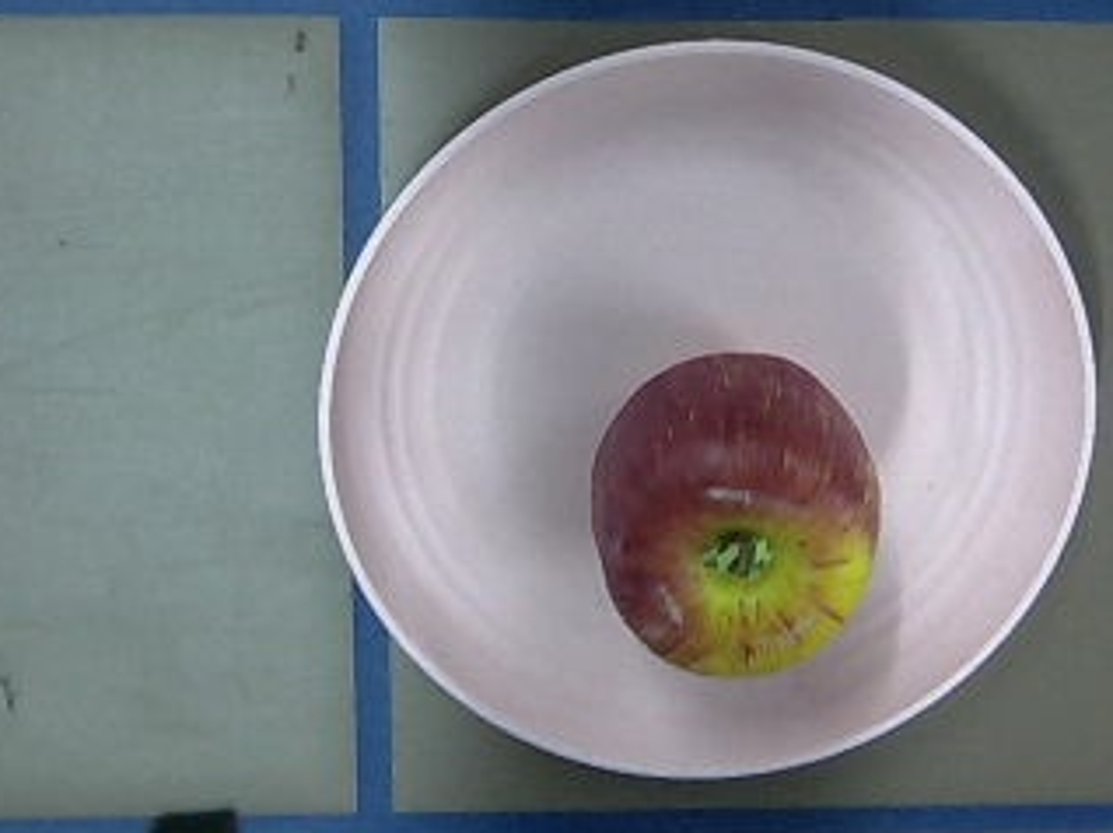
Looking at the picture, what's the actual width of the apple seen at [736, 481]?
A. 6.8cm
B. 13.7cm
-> A.
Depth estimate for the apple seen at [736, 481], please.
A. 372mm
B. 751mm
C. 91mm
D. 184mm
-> A.
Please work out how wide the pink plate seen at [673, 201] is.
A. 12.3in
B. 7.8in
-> B.
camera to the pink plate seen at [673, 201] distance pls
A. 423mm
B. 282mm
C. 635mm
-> A.
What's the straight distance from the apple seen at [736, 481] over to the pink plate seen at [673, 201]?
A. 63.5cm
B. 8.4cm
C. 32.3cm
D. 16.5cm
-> B.
